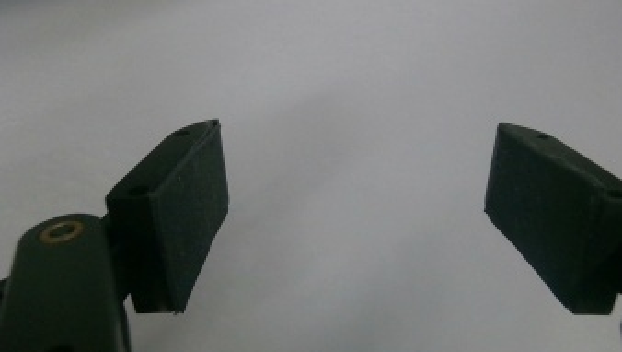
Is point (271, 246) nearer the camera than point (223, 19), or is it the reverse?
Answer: point (271, 246)
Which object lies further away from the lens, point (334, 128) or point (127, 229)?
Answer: point (334, 128)
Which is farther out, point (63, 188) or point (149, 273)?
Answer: point (63, 188)
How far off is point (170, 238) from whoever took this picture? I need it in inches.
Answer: 3.1
